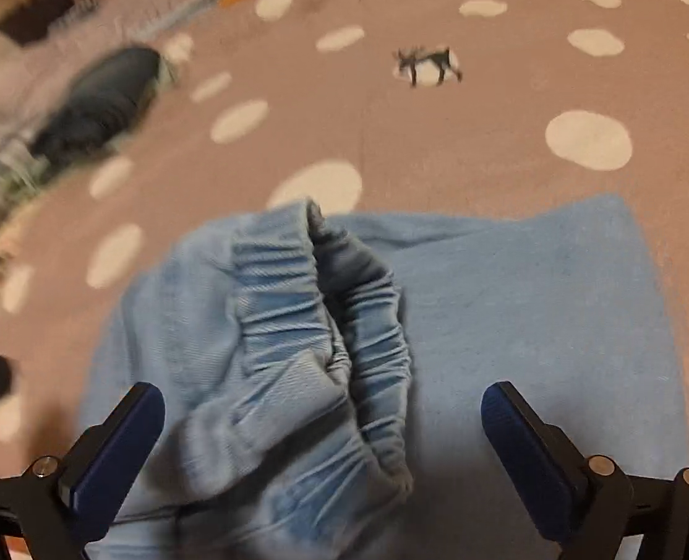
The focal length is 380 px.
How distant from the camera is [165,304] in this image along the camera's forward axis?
0.134m

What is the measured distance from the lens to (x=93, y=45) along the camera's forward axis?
2.356 feet

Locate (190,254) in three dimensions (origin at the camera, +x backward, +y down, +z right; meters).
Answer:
(-0.135, -0.009, -0.058)

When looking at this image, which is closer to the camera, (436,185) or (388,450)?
(388,450)

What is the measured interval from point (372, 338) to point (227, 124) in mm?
318

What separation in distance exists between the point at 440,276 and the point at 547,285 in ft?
0.169

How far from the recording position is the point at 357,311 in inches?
5.75

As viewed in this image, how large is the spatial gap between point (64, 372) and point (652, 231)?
0.398 m

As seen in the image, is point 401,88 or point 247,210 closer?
point 247,210

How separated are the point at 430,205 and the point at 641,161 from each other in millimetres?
147

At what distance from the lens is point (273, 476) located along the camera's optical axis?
10.6cm

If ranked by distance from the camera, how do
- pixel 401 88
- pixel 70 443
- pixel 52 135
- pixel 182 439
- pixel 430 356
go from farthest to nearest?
pixel 52 135, pixel 401 88, pixel 70 443, pixel 430 356, pixel 182 439

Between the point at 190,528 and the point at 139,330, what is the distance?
0.258 ft

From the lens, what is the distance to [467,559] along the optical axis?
106 millimetres

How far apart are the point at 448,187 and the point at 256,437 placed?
17.6 cm

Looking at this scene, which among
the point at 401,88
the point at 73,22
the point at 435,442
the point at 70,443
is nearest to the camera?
the point at 435,442

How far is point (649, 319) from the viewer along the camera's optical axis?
0.427 ft

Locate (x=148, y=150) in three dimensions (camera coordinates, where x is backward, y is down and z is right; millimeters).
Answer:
(-409, -161, -242)

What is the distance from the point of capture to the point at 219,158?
1.070 ft

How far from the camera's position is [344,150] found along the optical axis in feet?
0.884

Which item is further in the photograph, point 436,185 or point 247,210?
point 247,210

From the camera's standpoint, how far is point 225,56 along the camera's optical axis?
0.512 meters

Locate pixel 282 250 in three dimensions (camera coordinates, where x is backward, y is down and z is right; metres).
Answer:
(-0.121, -0.010, -0.020)
